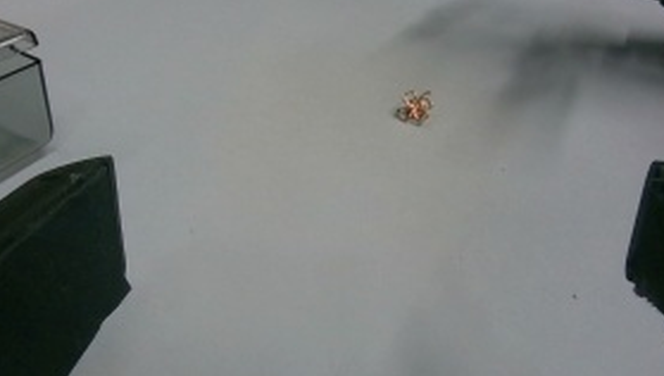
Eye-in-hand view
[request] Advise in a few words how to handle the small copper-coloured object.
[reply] Pinch gently to avoid bending it.
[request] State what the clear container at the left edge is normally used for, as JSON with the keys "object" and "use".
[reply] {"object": "clear container", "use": "holding or storing items"}
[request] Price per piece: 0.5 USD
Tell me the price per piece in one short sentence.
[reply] The price per piece is 0.5 USD.
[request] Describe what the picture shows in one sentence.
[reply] A small, shiny copper-coloured wiry object lies on a pale grey surface between two dark gripper jaws, with part of a clear plastic container at the left edge.
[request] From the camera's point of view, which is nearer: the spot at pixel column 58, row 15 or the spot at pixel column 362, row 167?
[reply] the spot at pixel column 362, row 167
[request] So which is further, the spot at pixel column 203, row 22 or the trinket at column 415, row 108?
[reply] the spot at pixel column 203, row 22
